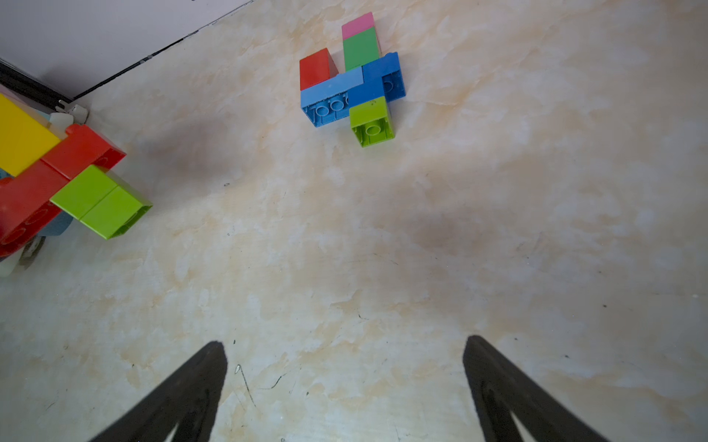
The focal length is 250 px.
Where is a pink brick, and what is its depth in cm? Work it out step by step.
Location: (362, 23)
Edge pixels: (342, 32), (373, 18)
Size in the image = √((373 - 342)² + (32 - 18)²) = 34 px
True size ≈ 3.2 cm
Distance = focal length × true size / size in the image = 250 × 3.2 / 34 = 23.5 cm
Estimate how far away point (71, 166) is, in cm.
16.7
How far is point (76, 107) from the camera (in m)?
0.494
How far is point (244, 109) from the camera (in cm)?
32.1
